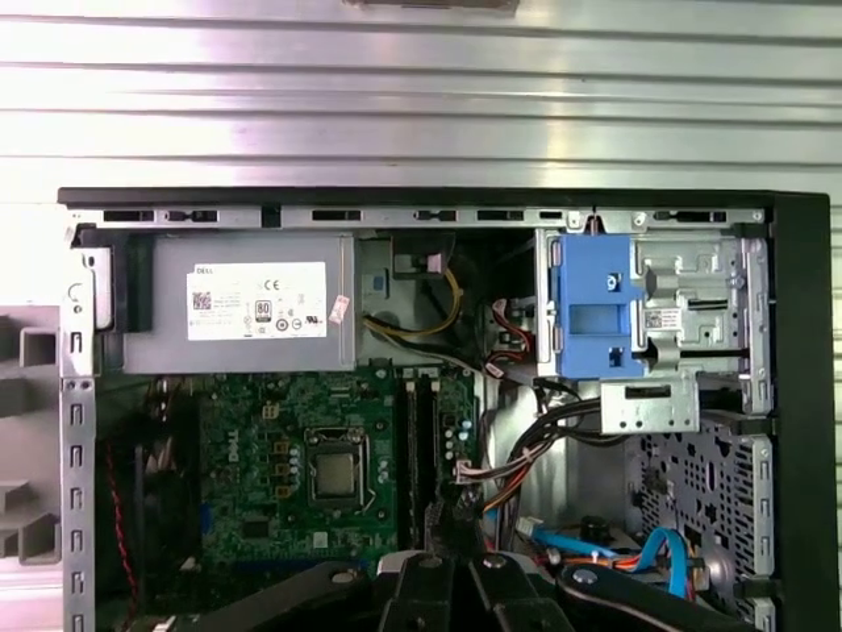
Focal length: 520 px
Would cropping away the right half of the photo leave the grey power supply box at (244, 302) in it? yes
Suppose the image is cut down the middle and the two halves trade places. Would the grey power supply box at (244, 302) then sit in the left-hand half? no
